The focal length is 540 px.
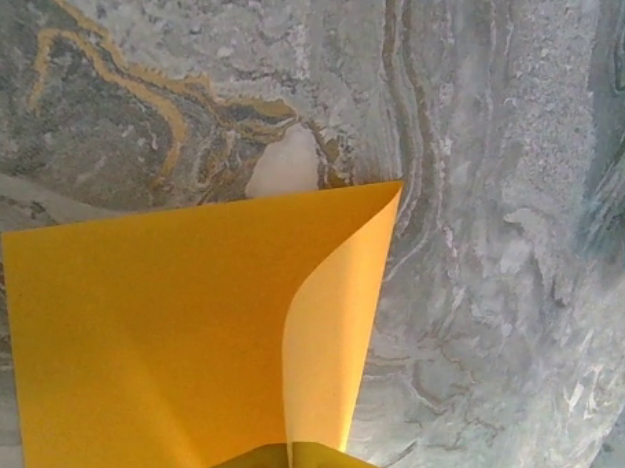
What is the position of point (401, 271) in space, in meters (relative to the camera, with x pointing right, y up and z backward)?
(0.026, -0.011, -0.162)

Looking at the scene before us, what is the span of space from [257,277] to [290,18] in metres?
0.051

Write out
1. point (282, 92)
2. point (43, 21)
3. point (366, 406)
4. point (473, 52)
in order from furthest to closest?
point (366, 406), point (473, 52), point (282, 92), point (43, 21)

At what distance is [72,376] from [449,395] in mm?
172

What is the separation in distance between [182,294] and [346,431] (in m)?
0.090

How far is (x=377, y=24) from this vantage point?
11.8 cm

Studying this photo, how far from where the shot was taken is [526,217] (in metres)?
0.209

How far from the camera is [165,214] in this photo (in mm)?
98

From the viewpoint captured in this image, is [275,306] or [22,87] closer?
[22,87]

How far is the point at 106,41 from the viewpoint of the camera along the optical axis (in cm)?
8.0

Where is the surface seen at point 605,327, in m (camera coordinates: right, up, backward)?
(0.197, -0.063, -0.369)

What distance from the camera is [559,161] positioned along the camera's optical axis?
0.691 ft

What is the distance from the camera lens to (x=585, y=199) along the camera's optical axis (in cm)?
24.7

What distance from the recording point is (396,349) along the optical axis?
0.587 ft

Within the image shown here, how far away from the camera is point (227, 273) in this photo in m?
0.109

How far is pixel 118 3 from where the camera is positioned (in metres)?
0.080

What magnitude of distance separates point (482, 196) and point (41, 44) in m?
0.141

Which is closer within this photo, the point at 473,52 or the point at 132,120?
the point at 132,120

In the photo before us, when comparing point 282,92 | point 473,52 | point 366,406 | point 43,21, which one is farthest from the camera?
point 366,406

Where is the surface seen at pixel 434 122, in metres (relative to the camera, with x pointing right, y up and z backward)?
(0.032, 0.029, -0.146)

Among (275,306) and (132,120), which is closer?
(132,120)

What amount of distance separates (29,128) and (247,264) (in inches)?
1.96

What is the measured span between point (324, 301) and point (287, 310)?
0.013 metres
